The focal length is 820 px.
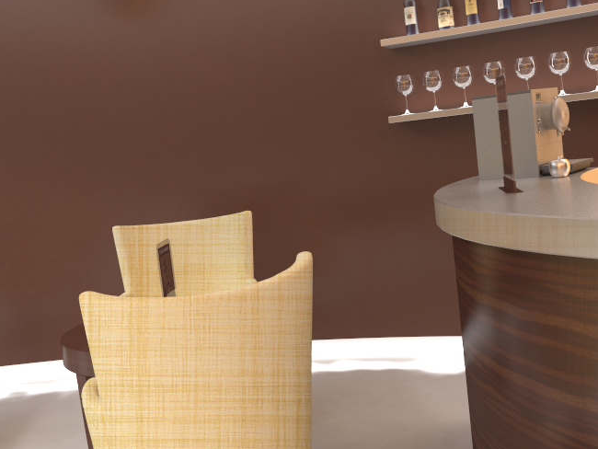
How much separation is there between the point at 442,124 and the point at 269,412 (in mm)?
2786

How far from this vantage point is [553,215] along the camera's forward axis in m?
2.10

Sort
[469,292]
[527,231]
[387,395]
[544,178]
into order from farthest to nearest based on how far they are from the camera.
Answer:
[387,395]
[544,178]
[469,292]
[527,231]

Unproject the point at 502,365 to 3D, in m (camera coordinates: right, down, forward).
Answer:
(0.61, 0.42, 2.51)

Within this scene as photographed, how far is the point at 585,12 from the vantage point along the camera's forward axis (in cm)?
410

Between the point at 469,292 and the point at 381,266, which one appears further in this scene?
the point at 381,266

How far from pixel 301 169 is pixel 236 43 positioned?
86cm

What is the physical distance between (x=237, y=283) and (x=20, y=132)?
74.6 inches

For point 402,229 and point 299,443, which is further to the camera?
point 402,229

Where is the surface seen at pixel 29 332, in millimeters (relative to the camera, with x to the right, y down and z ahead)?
(-1752, 706, 5211)

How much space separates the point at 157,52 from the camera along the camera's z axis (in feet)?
16.4

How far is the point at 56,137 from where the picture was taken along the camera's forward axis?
5.08m

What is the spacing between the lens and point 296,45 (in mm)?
4868

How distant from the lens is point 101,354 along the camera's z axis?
222cm

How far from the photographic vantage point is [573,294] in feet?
7.05

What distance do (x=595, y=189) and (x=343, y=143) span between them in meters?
2.43

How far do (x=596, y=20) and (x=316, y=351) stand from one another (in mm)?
2493

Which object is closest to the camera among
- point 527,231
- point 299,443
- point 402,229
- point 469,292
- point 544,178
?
point 527,231

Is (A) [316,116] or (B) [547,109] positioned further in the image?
(A) [316,116]

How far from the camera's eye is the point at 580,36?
435cm

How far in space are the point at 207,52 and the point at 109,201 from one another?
112 centimetres

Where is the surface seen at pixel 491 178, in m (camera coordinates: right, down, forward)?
(0.78, -0.19, 3.38)

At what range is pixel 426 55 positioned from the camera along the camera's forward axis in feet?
15.3
